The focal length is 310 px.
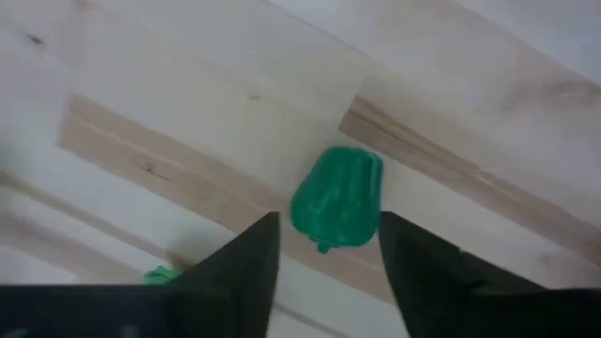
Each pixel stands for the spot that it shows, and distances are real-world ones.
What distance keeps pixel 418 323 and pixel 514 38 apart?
0.527 ft

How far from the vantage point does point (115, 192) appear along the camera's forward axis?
19.5cm

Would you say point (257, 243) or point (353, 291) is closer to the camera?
point (257, 243)

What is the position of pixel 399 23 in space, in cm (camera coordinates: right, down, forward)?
(5.2, -7.9, 16.1)

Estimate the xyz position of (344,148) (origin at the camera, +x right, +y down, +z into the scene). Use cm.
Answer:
(2.2, -1.2, 15.6)

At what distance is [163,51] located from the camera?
0.169 meters

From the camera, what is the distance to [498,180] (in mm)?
184

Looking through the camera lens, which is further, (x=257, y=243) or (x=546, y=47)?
(x=546, y=47)

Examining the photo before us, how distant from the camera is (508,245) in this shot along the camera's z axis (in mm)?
195

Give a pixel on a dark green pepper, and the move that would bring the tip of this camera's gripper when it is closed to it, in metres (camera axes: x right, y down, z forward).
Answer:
(337, 198), offset (0.007, -0.006, 0.037)

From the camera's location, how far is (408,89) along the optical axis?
0.170 metres

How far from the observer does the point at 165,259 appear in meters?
0.208

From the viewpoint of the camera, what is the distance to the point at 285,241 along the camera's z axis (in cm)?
20.1

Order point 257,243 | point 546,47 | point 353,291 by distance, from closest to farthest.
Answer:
1. point 257,243
2. point 546,47
3. point 353,291

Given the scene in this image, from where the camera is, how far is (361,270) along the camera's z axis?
20.5cm

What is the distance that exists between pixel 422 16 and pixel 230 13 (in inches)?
3.99

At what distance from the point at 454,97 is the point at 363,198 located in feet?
0.271

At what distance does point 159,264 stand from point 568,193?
10.49 inches
